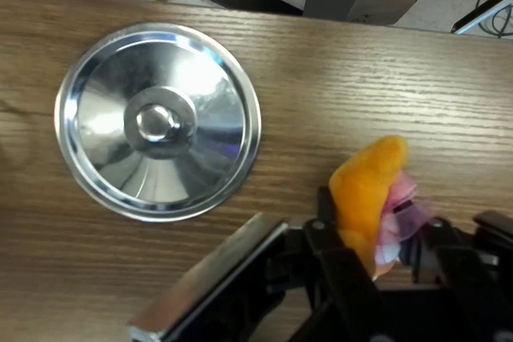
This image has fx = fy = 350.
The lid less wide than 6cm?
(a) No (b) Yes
a
